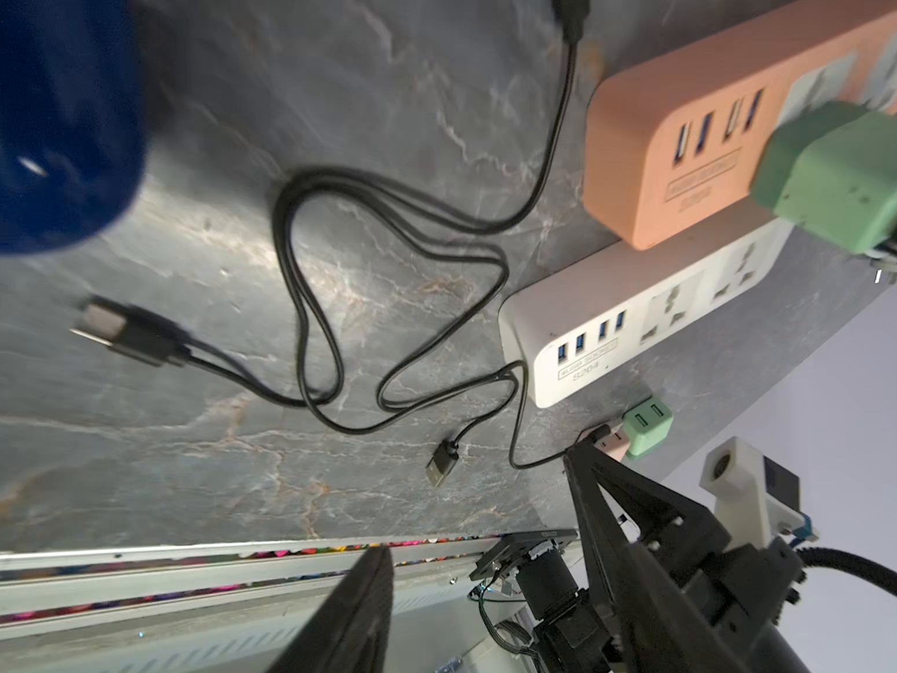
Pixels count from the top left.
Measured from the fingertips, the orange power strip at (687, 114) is 13.0 centimeters away.
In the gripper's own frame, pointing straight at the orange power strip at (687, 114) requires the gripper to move up.
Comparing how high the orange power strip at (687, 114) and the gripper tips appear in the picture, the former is higher.
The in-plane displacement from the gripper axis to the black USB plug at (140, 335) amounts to 9.7 centimeters to the left and 4.2 centimeters up.
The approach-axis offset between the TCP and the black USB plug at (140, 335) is 3.4 centimeters.
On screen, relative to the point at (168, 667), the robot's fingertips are higher.
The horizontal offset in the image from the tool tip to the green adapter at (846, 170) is 11.4 centimeters to the right.
